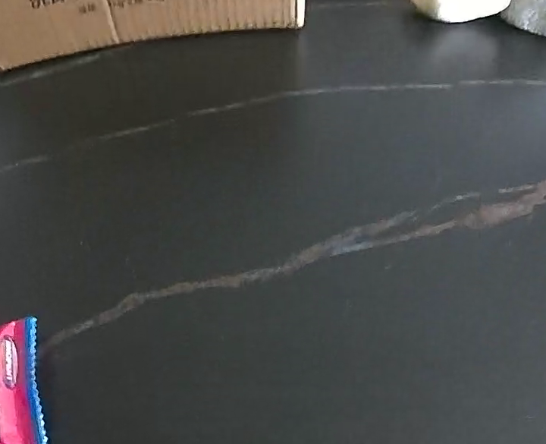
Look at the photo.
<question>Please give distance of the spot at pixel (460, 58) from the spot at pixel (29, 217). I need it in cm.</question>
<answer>29.6</answer>
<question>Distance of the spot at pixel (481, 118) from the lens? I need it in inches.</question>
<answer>10.2</answer>
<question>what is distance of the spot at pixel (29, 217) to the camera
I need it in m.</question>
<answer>0.210</answer>
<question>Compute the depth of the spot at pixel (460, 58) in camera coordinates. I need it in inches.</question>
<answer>12.0</answer>
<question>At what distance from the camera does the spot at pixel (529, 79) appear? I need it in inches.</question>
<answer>11.7</answer>
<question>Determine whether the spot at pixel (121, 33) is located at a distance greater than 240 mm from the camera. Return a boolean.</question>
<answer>true</answer>
